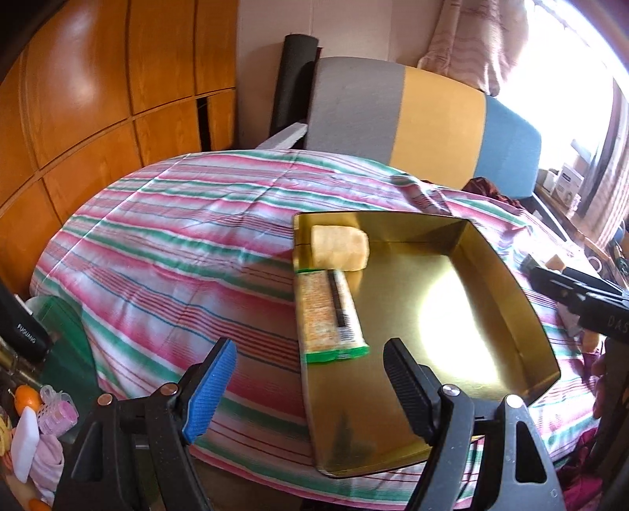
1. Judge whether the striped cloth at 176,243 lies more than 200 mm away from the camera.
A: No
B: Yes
B
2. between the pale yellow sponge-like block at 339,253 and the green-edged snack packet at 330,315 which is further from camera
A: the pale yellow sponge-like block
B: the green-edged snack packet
A
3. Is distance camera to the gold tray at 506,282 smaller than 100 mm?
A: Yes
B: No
B
